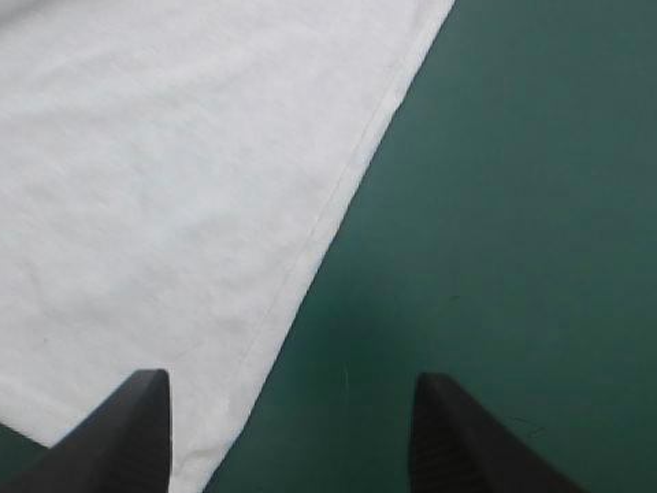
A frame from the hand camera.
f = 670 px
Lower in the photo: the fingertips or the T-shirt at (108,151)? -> the fingertips
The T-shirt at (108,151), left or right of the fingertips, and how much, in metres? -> left by 0.080
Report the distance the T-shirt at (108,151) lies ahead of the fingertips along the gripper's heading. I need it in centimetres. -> 19.3
